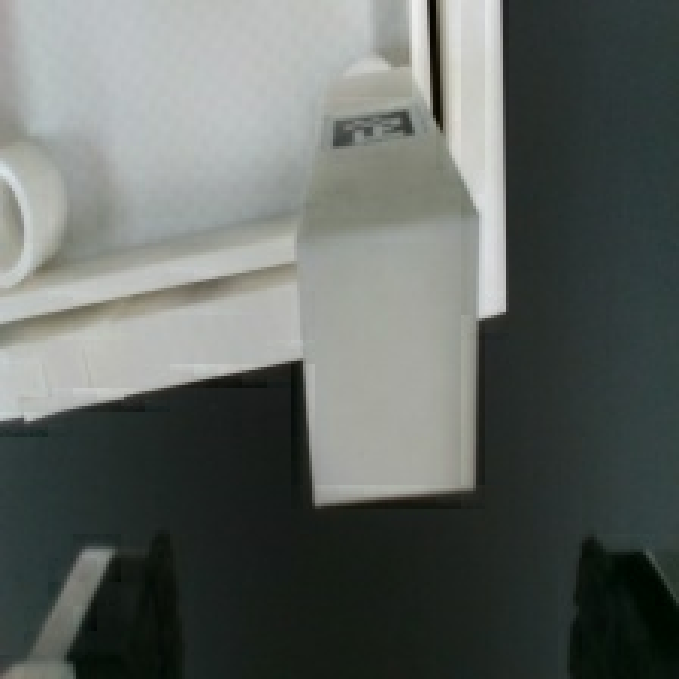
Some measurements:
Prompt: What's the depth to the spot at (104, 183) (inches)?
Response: 9.0 inches.

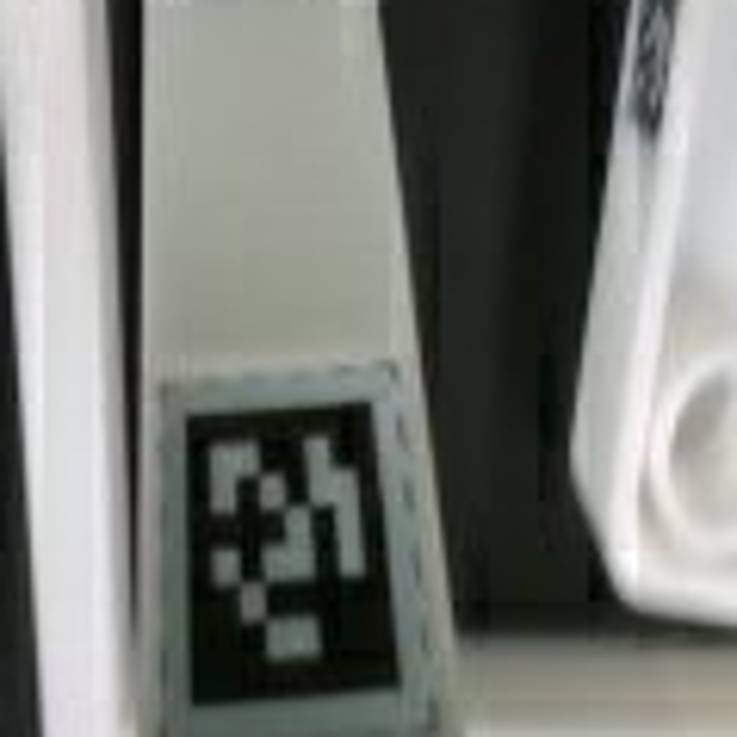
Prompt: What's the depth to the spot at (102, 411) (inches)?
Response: 9.3 inches.

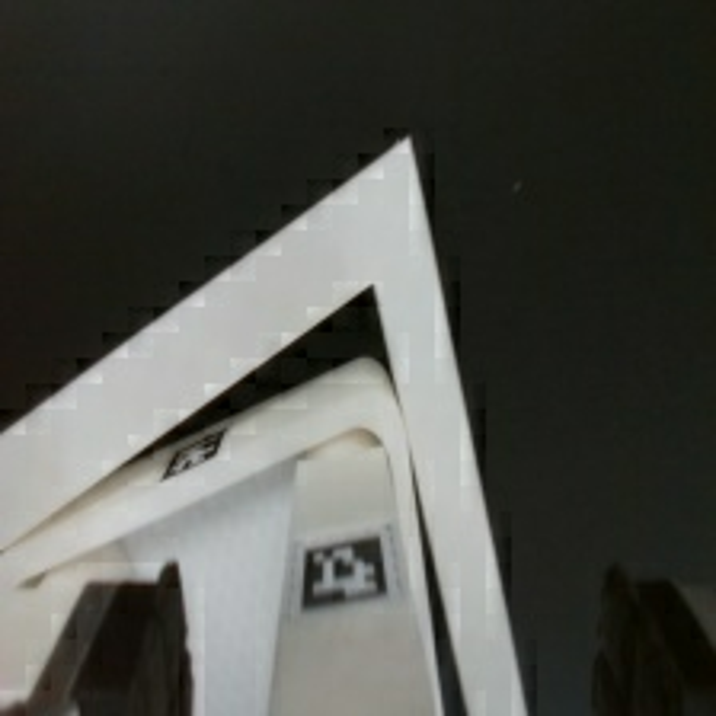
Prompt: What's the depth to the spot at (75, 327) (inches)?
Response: 7.5 inches.

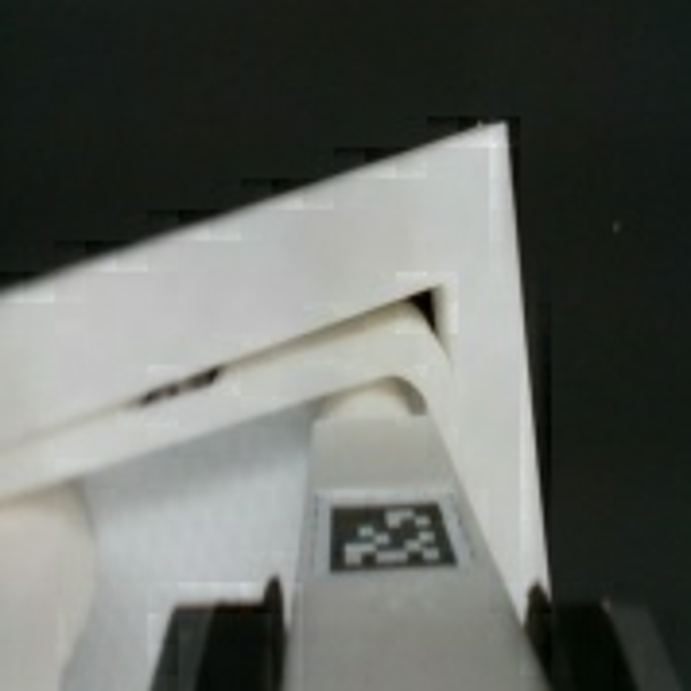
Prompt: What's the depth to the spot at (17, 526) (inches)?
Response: 6.8 inches.

